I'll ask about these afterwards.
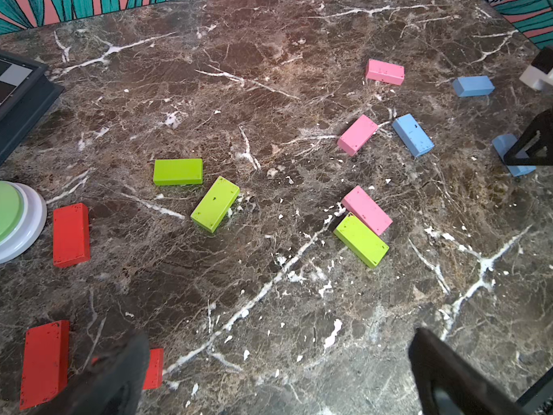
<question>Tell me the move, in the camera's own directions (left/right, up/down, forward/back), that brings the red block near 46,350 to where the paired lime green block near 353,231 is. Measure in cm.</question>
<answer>30.4 cm to the right / 9.2 cm up / 7.8 cm forward</answer>
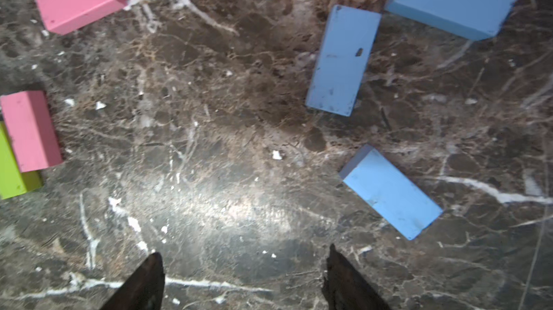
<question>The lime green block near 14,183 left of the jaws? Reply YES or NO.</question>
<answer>YES</answer>
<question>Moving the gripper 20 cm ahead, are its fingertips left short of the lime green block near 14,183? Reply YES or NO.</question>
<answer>NO</answer>
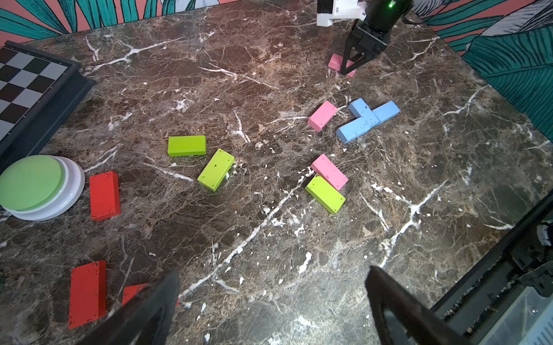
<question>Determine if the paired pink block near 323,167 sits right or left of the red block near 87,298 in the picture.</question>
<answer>Right</answer>
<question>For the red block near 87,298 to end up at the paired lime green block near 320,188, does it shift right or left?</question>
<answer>Right</answer>
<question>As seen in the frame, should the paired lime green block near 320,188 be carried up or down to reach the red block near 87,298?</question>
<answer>Down</answer>
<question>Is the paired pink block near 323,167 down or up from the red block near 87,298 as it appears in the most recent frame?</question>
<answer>Up</answer>
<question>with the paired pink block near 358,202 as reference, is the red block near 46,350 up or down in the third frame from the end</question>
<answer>Down</answer>
